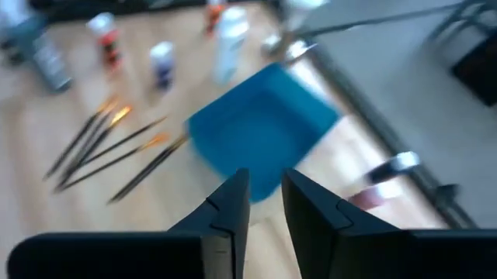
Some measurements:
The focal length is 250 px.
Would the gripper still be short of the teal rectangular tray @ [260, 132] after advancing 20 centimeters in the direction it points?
yes
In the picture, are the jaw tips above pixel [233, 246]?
yes
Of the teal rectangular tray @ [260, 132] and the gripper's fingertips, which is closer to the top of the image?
the teal rectangular tray @ [260, 132]
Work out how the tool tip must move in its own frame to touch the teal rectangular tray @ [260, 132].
right by 1.6 centimeters, down by 11.9 centimeters, forward by 39.5 centimeters
